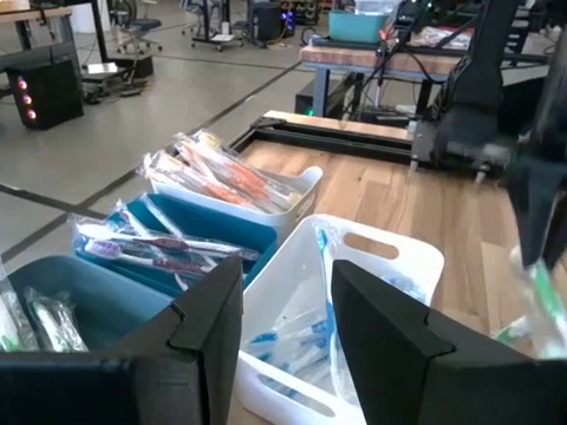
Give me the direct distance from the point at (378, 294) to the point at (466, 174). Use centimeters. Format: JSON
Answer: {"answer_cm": 68.1}
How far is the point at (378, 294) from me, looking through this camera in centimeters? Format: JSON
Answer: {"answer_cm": 8.2}
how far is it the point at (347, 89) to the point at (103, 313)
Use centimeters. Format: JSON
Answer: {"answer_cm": 232.2}
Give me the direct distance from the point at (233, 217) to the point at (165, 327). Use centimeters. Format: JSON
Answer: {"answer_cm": 36.3}
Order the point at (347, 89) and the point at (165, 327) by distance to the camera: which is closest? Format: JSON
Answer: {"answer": "point at (165, 327)"}
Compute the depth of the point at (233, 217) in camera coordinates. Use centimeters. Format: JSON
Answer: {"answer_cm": 42.7}
